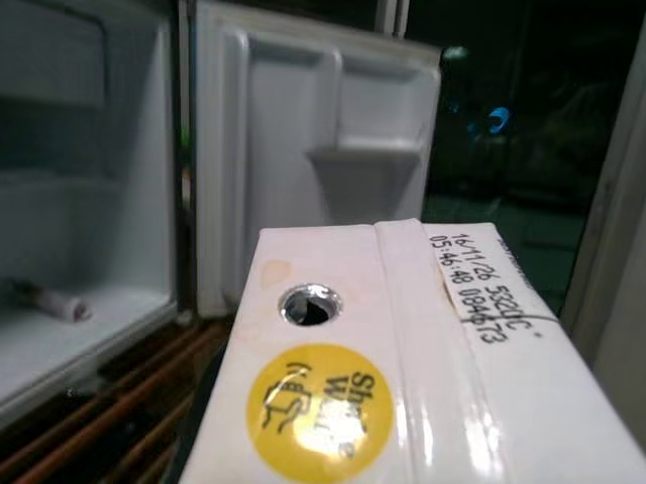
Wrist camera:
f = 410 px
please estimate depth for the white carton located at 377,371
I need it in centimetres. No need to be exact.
7 centimetres.

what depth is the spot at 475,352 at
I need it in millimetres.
69 millimetres.

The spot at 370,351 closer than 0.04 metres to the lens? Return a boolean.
False

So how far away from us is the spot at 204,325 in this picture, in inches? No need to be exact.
23 inches.

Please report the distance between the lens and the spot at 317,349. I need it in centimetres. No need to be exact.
7 centimetres.

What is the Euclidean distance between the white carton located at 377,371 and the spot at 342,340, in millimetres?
7 millimetres.

